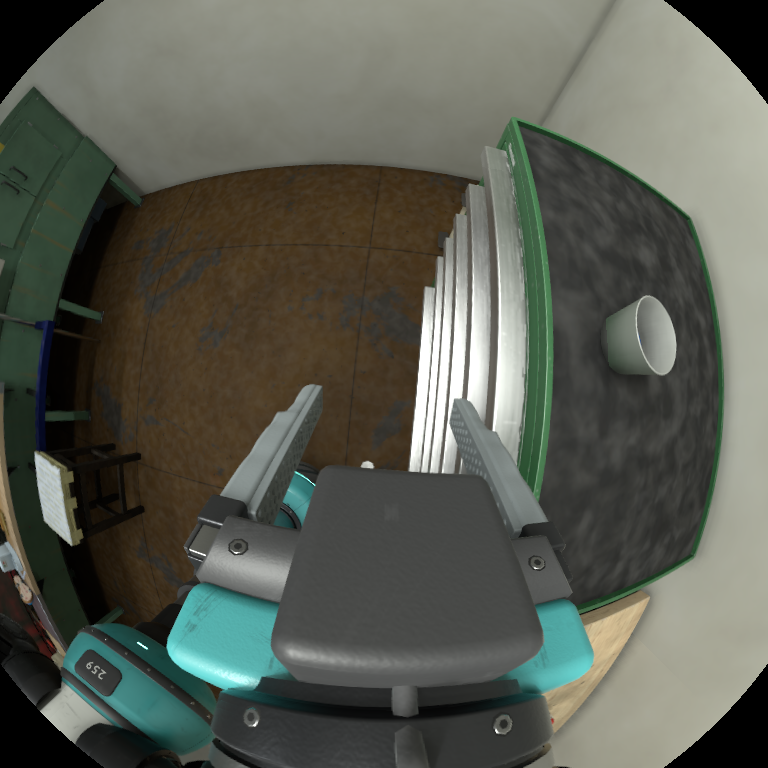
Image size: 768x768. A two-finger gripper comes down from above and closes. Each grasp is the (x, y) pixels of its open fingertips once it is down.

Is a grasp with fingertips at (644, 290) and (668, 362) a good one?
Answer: No

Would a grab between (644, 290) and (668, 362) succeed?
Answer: No

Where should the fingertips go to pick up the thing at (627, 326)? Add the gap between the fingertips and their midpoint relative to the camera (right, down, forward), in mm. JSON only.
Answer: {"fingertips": [[626, 298], [645, 381]], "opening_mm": 90, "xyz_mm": [268, -47, 216]}

